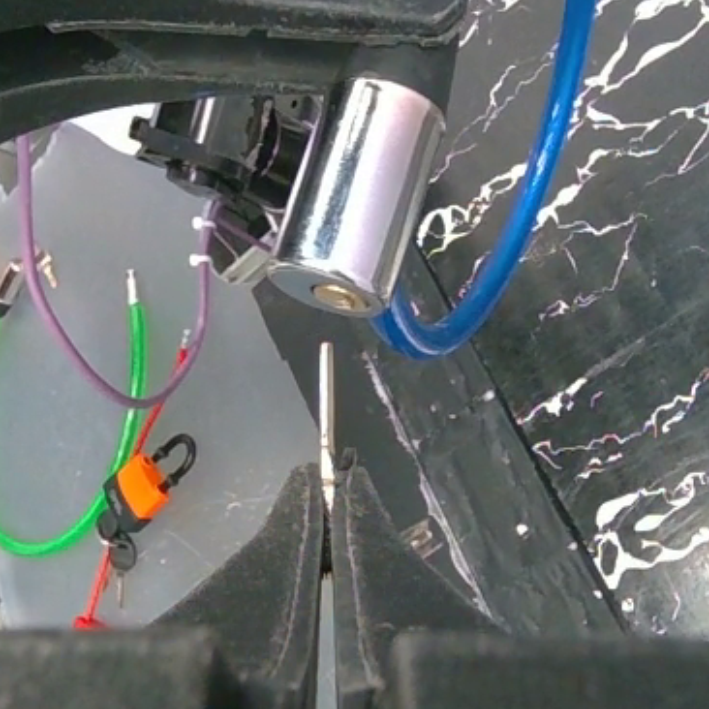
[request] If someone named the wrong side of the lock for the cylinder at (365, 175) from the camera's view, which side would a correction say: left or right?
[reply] right
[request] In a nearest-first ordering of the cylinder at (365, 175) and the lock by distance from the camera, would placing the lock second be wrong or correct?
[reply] correct
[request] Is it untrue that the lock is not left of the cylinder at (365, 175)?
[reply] yes
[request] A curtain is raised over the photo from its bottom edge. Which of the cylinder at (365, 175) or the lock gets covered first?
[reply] the lock
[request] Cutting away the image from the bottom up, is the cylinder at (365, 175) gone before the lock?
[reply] no
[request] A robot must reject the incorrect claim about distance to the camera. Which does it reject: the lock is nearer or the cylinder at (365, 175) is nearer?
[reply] the lock is nearer
